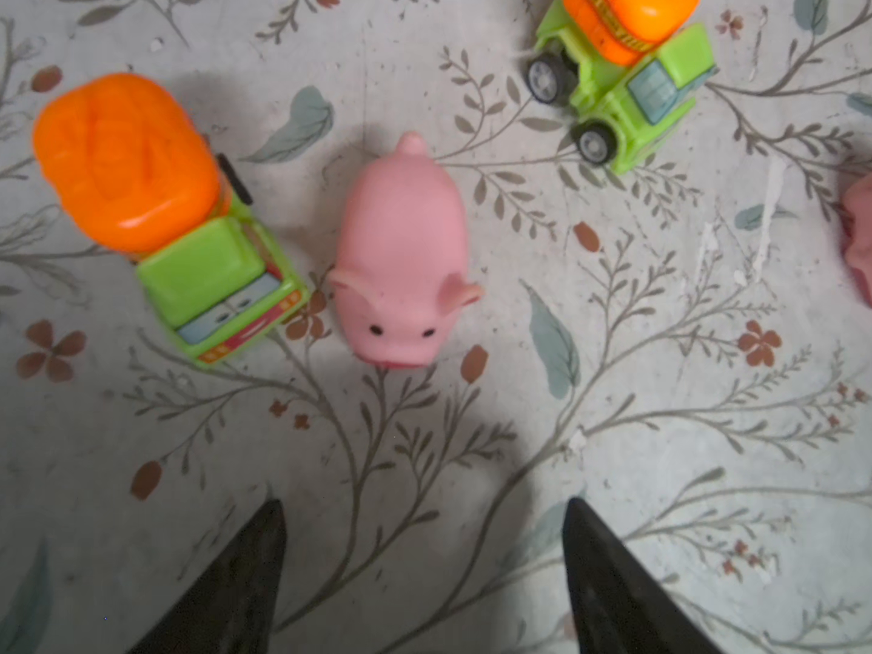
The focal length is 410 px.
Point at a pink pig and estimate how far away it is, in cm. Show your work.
Pixel: (401, 283)
Opposite edges: (335, 267), (468, 237)
Span in pixels = √((468 − 335)² + (267 − 237)²) = 136 px
Actual span ≈ 3.0 cm
Distance from the camera = focal length × actual span / span in pixels = 410 × 3.0 / 136 = 9.0 cm
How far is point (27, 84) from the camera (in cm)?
10.3
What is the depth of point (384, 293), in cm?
8.5
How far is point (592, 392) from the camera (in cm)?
11.5
